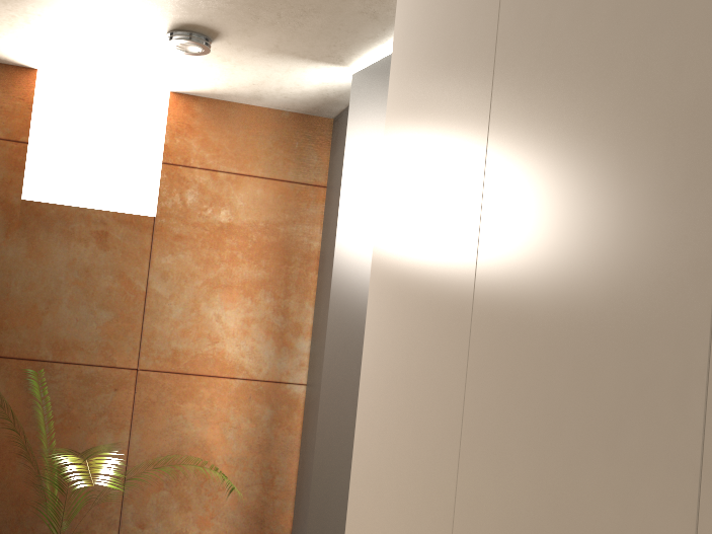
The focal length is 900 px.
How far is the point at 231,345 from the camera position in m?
4.24

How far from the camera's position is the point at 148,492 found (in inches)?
161

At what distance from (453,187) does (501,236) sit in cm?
33

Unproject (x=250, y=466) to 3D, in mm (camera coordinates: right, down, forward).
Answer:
(-500, 948, 4225)

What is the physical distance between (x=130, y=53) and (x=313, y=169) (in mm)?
1082

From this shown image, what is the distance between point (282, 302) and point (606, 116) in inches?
114

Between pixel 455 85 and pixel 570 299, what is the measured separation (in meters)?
0.86

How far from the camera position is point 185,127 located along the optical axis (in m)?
4.25

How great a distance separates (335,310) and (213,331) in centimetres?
95

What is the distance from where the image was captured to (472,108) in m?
2.15

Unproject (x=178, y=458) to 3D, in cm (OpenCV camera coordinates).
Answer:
(-83, 89, 413)

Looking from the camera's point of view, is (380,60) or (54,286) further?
(54,286)

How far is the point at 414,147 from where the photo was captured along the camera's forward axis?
8.27ft

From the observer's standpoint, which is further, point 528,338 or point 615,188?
point 528,338

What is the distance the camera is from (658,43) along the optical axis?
1.44 meters

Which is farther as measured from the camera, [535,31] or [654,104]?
[535,31]

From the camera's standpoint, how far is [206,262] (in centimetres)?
423

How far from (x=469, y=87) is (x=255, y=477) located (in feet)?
8.55

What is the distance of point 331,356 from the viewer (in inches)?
136

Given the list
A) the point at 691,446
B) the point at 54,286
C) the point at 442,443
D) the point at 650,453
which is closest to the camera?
the point at 691,446

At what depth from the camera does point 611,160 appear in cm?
153

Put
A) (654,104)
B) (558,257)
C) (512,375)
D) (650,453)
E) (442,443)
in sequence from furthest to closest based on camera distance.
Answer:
(442,443) > (512,375) > (558,257) > (654,104) > (650,453)

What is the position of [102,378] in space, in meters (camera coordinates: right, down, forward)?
(-1.16, 0.51, 4.06)
